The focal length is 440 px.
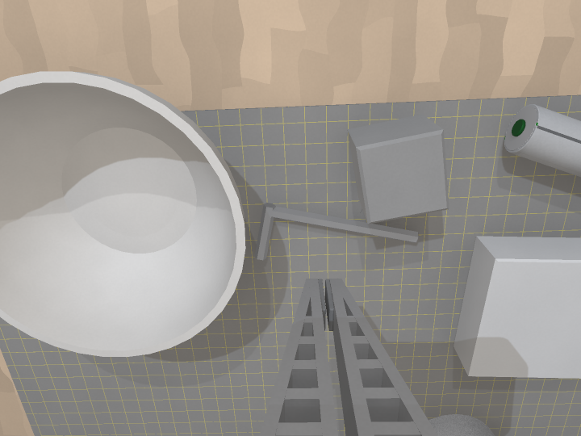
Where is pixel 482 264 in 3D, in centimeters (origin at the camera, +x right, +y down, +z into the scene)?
(7.9, 1.9, 17.8)

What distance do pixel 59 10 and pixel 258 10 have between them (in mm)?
70

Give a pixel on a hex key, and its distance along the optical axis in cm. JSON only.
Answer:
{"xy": [323, 221], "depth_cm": 17.9}

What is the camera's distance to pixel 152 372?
0.219 m

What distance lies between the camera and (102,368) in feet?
0.717

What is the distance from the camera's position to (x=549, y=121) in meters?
0.150

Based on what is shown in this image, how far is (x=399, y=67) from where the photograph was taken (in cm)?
16.0

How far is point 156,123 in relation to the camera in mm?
158

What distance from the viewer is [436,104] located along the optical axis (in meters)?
0.164

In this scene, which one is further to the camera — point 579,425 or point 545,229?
point 579,425

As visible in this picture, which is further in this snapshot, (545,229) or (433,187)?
(545,229)

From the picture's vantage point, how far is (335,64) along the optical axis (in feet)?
0.524

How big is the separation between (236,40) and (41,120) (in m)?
0.074

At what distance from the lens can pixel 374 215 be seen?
15.2 centimetres

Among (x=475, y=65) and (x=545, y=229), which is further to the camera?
(x=545, y=229)

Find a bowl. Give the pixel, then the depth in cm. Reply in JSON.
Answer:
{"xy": [111, 216], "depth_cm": 18.0}

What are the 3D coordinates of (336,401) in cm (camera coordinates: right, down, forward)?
(2.4, 9.5, 22.5)

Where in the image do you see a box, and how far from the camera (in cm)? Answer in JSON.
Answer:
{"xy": [522, 308], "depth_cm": 17.5}

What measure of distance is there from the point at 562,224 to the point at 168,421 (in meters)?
0.214

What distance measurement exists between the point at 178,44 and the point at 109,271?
3.79 inches
